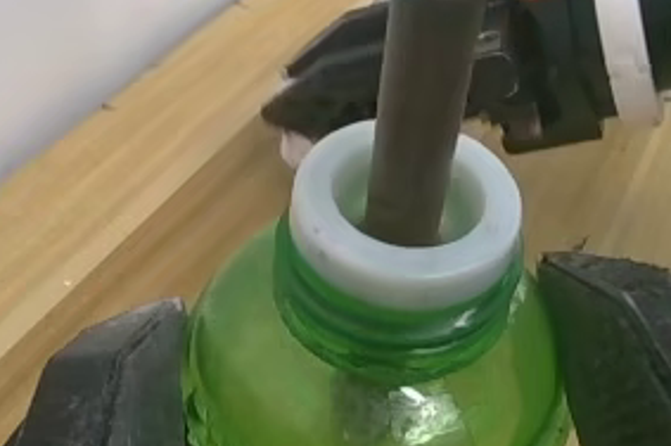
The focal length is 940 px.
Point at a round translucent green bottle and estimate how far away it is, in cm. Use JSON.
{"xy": [378, 421], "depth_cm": 8.9}
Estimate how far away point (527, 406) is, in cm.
9.3
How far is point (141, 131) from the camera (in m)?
0.331
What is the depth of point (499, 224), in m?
0.084
